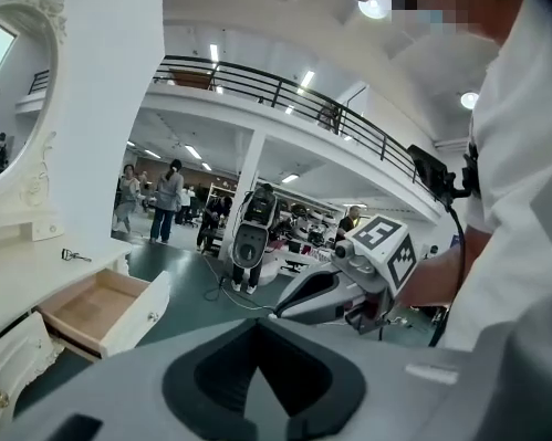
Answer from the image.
- Give a pixel on any drawer, and its distance along the optical axis in metres. Write "null" for anything that's not in the picture.
= 102,311, 0.32 m
